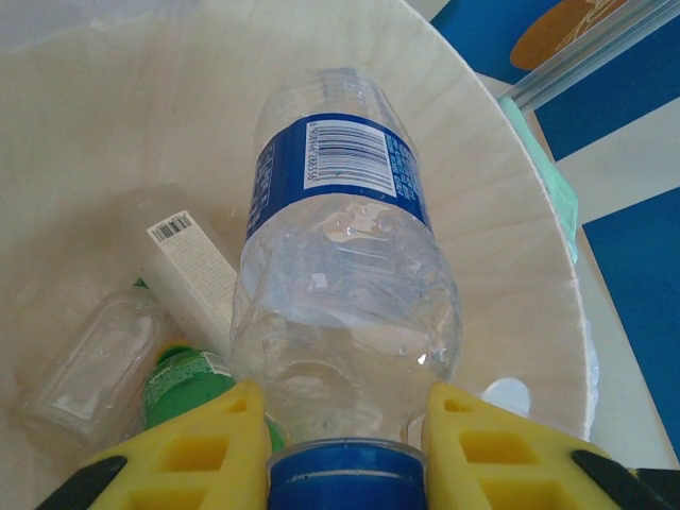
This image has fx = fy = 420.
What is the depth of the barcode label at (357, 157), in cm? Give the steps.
Actual span ~ 2.4 cm
Opposite edges: (305, 153), (389, 160)
Span in pixels = sqrt((389 - 305)**2 + (160 - 153)**2) = 84 px
Depth = focal length * actual span / span in pixels = 420 * 2.4 / 84 = 12.0 cm
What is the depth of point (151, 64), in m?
0.20
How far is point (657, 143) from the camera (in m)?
0.57
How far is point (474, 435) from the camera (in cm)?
7.0
